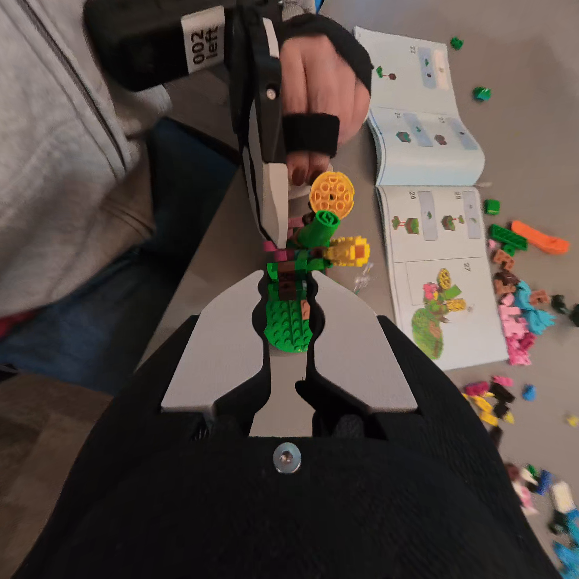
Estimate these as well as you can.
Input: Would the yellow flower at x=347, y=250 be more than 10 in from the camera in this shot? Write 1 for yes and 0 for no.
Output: 0
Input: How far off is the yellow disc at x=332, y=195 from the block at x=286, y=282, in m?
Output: 0.069 m
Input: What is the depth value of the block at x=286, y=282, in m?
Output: 0.139 m
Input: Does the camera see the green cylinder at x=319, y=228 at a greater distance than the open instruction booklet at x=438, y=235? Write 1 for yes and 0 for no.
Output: 0
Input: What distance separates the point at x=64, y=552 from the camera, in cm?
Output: 3.9 cm
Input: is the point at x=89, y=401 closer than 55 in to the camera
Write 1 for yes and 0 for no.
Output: 1
